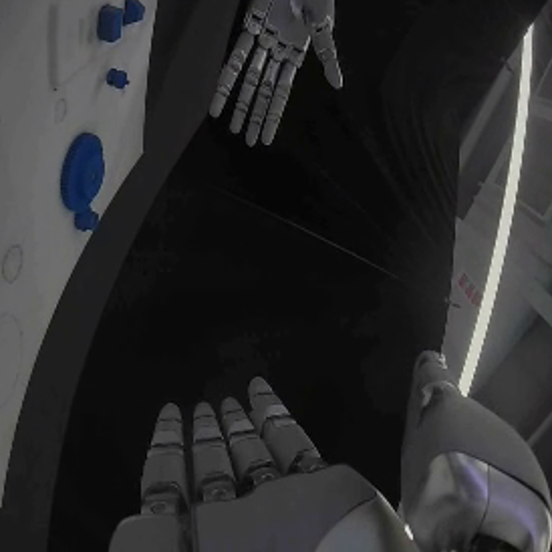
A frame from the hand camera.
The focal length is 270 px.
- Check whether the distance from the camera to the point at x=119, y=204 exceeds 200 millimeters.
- yes
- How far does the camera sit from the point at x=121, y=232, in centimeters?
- It's about 41.5 centimeters away.
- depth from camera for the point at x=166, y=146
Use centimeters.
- 50.9 centimeters, roughly.
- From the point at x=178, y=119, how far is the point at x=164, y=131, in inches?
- About 2.8 inches.
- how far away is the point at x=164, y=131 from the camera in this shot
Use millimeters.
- The depth is 470 millimeters.
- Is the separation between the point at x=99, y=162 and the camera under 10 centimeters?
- no
